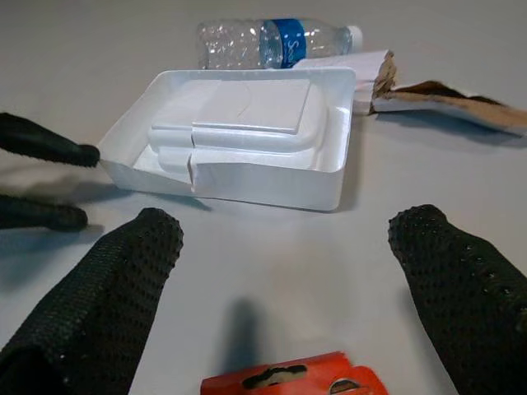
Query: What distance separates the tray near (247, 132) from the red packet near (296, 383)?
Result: 12.6 cm
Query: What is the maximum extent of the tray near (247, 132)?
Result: 14.7 cm
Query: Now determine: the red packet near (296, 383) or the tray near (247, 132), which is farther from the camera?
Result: the tray
